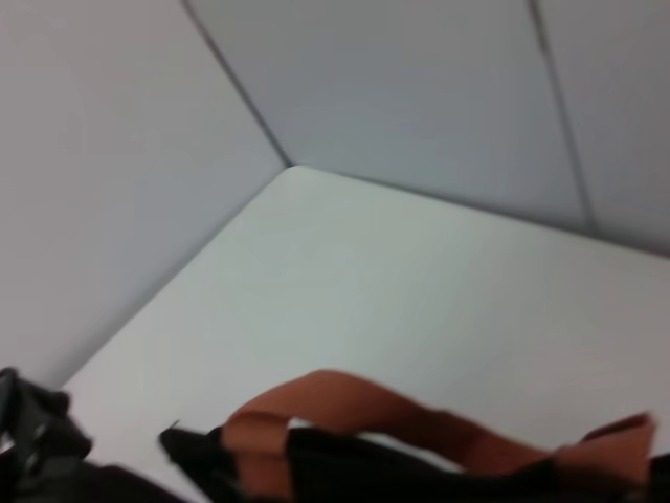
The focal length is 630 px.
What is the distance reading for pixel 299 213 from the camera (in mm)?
729

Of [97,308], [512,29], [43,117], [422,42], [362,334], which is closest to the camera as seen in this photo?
[512,29]

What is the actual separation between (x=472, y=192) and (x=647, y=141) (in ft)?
0.65

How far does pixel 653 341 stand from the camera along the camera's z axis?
0.43m

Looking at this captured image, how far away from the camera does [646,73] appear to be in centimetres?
37.3

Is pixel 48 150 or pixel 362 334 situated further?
pixel 48 150

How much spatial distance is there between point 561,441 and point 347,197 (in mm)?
377

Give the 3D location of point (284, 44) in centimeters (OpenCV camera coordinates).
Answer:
(-5.6, -20.0, 61.0)

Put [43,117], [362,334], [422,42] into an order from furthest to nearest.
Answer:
[43,117], [362,334], [422,42]

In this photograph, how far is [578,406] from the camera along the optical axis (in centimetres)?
41.9

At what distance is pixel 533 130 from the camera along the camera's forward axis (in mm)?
475

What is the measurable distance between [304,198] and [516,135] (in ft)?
1.02

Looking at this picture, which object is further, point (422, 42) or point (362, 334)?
point (362, 334)

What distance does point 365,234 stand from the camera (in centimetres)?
64.7

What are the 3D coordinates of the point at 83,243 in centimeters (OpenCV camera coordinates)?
(-27.4, -1.0, 67.5)

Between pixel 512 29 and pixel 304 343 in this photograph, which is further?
pixel 304 343

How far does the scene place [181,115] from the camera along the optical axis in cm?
70.9

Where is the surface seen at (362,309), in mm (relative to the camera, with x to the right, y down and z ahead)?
(19, 51, 571)

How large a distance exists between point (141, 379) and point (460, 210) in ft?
1.17

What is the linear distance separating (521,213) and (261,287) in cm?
27.2

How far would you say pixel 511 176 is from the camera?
0.54 meters

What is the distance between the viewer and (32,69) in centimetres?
59.9

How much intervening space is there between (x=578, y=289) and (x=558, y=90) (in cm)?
15.1
